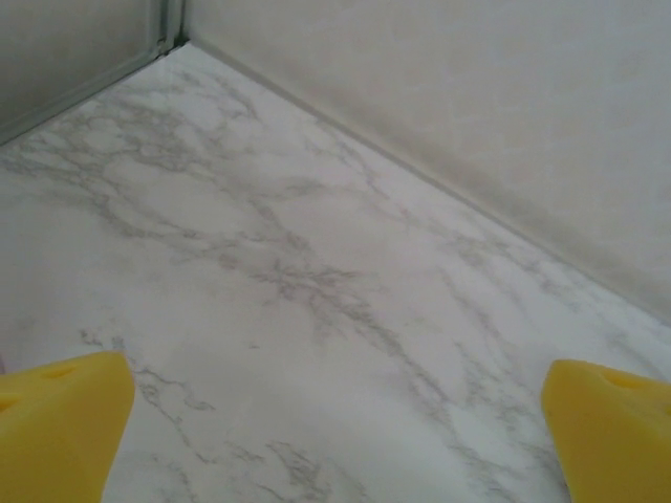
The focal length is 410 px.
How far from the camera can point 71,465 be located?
0.076m

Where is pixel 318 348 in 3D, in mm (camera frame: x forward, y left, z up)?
(314, 12, -75)

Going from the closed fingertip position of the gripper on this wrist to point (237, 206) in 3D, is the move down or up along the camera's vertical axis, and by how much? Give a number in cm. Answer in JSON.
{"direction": "up", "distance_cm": 6.7}

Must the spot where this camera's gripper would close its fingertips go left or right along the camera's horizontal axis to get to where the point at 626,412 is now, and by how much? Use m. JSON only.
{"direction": "right", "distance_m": 0.048}

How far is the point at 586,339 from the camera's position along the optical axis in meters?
0.427

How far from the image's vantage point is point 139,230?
0.317 m

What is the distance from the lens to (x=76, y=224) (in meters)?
0.300

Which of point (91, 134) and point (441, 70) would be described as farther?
point (441, 70)

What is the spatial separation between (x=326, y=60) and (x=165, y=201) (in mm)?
252

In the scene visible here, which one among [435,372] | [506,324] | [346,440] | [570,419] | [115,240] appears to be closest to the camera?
[570,419]

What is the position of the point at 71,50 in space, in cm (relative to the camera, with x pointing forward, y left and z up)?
(39.9, 25.7, 19.5)

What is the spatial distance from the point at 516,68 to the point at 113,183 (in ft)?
1.242

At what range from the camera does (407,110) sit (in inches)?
18.33

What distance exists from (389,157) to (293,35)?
0.178 metres

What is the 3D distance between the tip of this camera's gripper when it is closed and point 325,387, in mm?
215

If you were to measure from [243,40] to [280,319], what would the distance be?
0.355 metres

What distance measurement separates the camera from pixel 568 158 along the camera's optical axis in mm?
429

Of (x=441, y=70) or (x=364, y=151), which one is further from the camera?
(x=364, y=151)

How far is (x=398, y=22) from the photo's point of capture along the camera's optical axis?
15.95 inches

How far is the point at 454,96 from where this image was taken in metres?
0.433

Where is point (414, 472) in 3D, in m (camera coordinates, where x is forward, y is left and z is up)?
(0.287, -0.057, -0.157)

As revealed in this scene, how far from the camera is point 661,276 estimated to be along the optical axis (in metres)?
0.479

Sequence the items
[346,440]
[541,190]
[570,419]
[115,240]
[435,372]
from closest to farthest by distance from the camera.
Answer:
[570,419], [346,440], [115,240], [435,372], [541,190]

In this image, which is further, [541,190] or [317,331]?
[541,190]

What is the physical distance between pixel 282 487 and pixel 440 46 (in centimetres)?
40.5

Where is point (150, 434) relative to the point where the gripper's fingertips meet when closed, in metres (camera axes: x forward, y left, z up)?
(0.149, 0.111, -0.081)

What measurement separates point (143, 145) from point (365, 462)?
12.52 inches
